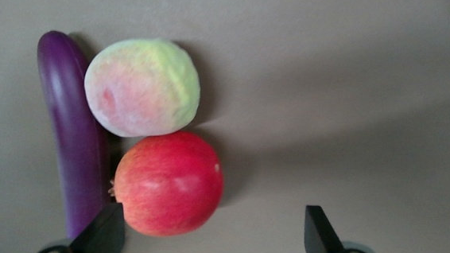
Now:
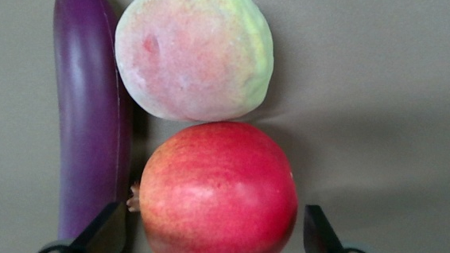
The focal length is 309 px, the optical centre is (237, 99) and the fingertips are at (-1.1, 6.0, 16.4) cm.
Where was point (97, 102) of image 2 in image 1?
[78, 125]
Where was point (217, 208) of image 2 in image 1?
[161, 195]
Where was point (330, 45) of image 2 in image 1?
[245, 70]
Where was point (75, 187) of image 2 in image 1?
[71, 183]
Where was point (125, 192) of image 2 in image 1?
[107, 182]
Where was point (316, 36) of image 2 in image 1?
[235, 62]
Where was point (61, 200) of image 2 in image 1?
[63, 191]
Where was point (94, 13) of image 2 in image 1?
[68, 60]
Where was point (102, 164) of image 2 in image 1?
[89, 166]
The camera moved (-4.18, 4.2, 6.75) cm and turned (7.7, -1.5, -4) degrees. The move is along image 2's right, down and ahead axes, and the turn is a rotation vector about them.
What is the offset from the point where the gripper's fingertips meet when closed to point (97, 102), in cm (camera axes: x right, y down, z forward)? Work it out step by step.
In image 1: (78, 125)
Lens distortion: small
With the camera's turn undone = (78, 125) rotated by (-7.7, 1.5, 4) degrees = (82, 156)
Disparity in y = 156 − 102 = 54 px
Pixels from centre = 156 − 99 = 57 px
Depth = (focal length × move down − pixels from centre × move ahead) ÷ disparity = (309 × 4.2 − 57 × 6.75) ÷ 54 = (1297.8 − 384.75) ÷ 54 = 913.05 ÷ 54 = 16.9 cm
Right of the camera = (x − centre x) × depth ÷ focal length = (97 − 237) × 16.9 ÷ 309 = -7.7 cm
Down from the camera = (y − centre y) × depth ÷ focal length = (102 − 99) × 16.9 ÷ 309 = 0.2 cm
Offset = (right, down, depth) − fingertips = (-7.7, 0.2, 16.9) − (-1.1, 6.0, 16.4) = (-6.6, -5.8, 0.5) cm
If I closed now, would that point be between the fingertips? no
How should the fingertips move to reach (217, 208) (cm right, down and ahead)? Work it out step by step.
In image 1: (161, 195)
Lens distortion: small
With the camera's turn undone = (161, 195) rotated by (-7.7, 1.5, 4) degrees = (158, 236)
Disparity in x = 158 − 217 = -59 px
Pixels from centre = 158 − 237 = -79 px
Depth = (focal length × move right − pixels from centre × move ahead) ÷ disparity = (309 × (-4.18) − (-79) × 6.75) ÷ (-59) = (-1291.62 − (-533.25)) ÷ (-59) = -758.37 ÷ (-59) = 12.9 cm
Right of the camera = (x − centre x) × depth ÷ focal length = (217 − 237) × 12.9 ÷ 309 = -0.8 cm
Down from the camera = (y − centre y) × depth ÷ focal length = (208 − 99) × 12.9 ÷ 309 = 4.6 cm
Offset = (right, down, depth) − fingertips = (-0.8, 4.6, 12.9) − (-1.1, 6.0, 16.4) = (0.3, -1.4, -3.5) cm
If I closed now, would that point be between the fingertips? no
